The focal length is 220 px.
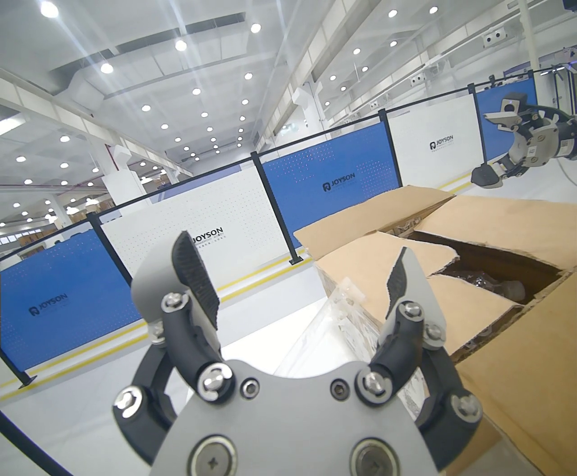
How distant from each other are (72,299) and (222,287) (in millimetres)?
1231

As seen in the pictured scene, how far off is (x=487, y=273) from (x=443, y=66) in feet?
23.88

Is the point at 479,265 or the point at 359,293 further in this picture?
the point at 479,265

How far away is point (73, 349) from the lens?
5.741 ft

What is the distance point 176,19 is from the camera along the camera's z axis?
3.26 meters

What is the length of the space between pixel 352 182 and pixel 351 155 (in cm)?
28.2

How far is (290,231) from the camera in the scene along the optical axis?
2.29 meters

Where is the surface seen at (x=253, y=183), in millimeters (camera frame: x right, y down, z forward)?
(-383, -533, 2068)

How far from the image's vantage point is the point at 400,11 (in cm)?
459.3

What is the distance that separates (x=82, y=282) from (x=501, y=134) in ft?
16.78

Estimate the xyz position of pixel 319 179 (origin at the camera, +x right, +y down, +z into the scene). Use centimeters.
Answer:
(27.6, -61.3, 224.3)

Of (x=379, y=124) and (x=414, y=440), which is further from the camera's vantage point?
(x=379, y=124)

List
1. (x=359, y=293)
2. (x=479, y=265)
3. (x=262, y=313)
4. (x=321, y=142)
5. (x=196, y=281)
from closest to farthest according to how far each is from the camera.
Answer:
(x=196, y=281)
(x=359, y=293)
(x=479, y=265)
(x=262, y=313)
(x=321, y=142)

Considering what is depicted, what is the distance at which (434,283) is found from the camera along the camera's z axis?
0.662 feet

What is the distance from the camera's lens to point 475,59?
442.4 centimetres

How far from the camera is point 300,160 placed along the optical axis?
2.15 m

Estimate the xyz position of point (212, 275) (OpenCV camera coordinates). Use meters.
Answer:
(-0.807, 0.370, 2.122)

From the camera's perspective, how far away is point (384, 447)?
0.148 ft

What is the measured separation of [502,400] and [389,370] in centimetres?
10.1

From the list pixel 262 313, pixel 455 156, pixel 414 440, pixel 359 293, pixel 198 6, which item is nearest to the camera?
pixel 414 440

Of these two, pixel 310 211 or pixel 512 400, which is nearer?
pixel 512 400

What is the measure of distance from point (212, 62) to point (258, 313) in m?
5.35

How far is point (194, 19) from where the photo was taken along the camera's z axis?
339.2 cm
